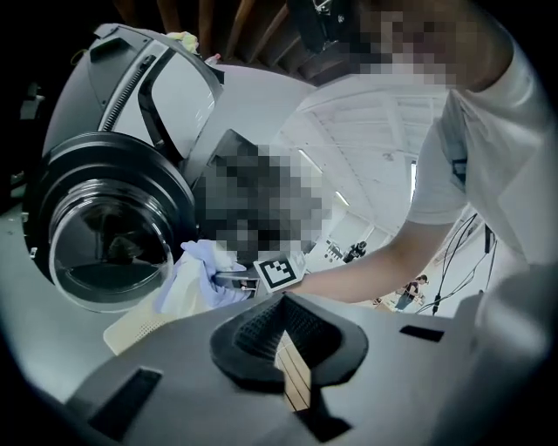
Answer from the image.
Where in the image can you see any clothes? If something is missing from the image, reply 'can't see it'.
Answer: (193,281)
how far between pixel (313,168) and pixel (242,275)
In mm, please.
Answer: 4725
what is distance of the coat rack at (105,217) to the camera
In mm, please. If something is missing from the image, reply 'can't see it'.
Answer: can't see it
